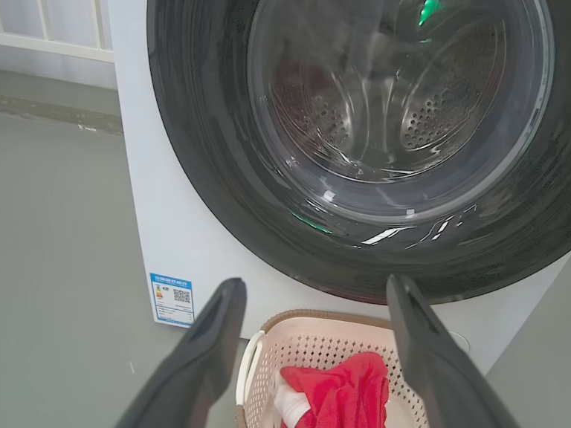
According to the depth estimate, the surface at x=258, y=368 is 19.2 inches from the camera.
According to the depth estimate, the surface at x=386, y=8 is 15.0 inches from the camera.
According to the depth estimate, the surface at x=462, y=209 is 16.2 inches from the camera.
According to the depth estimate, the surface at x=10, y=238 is 34.5 inches from the camera.
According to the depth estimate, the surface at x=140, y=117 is 18.7 inches from the camera.
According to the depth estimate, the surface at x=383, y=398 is 17.3 inches from the camera.
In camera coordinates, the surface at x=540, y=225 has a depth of 14.1 inches.
